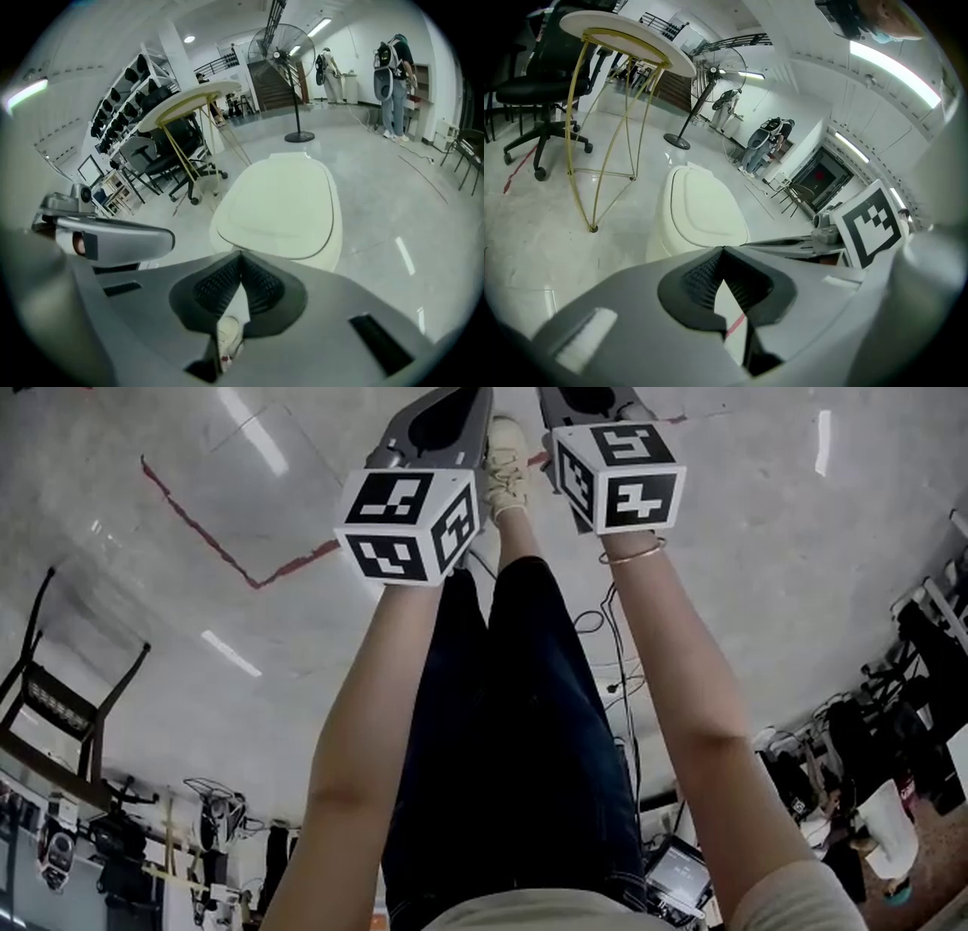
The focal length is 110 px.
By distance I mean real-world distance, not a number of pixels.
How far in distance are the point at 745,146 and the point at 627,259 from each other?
3.72 m

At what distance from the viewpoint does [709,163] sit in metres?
1.65

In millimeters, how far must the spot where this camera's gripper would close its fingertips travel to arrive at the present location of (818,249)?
93

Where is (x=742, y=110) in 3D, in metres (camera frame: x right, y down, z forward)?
(0.720, -2.864, 3.454)

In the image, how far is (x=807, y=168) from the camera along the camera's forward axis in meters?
4.78

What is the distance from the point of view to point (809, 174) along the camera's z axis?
16.490ft

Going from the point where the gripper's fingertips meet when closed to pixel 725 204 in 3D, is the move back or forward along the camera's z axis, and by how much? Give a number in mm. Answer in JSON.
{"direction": "forward", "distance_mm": 195}

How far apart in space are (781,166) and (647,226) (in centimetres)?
312.7

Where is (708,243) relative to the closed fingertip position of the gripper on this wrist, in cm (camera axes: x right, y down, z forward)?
(-3.2, 3.4, 7.7)

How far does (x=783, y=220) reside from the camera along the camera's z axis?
5.915 ft

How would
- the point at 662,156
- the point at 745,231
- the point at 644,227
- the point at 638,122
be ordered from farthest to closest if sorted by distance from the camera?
1. the point at 638,122
2. the point at 662,156
3. the point at 644,227
4. the point at 745,231

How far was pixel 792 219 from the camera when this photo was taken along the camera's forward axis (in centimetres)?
225.7

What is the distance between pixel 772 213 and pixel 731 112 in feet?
10.51

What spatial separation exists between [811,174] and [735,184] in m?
5.52

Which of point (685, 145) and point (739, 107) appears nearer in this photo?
point (685, 145)

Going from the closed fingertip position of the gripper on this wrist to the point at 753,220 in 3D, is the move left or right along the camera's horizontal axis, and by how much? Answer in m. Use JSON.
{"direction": "right", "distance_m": 0.333}

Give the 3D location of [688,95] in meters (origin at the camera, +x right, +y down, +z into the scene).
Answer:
(-1.110, -3.205, 3.016)

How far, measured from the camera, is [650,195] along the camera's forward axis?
25.43 inches

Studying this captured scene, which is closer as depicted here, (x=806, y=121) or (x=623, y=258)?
(x=623, y=258)

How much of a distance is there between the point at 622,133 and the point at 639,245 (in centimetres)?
116.2

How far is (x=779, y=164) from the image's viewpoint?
2.74m

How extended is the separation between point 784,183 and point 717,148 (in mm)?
2193

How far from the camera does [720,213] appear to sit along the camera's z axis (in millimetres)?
264

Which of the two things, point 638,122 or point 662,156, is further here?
point 638,122

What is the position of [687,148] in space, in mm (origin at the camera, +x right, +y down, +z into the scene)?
(-487, -625, 1520)

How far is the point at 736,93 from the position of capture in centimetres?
266.6

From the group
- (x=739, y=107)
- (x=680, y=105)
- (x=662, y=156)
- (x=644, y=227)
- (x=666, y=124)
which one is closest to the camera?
(x=644, y=227)
